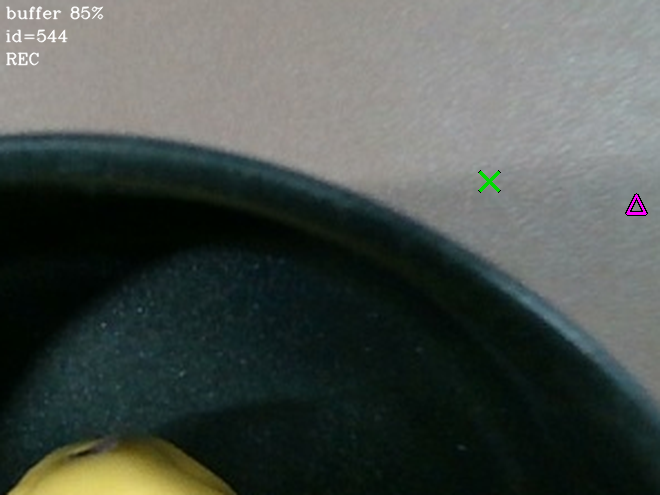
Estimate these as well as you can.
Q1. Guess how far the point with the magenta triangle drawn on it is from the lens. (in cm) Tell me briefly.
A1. Maybe 17.5 cm.

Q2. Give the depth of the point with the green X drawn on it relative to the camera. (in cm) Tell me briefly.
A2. Depth: 17.5 cm.

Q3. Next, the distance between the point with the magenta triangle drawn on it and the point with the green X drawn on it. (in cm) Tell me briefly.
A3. 2.8 cm

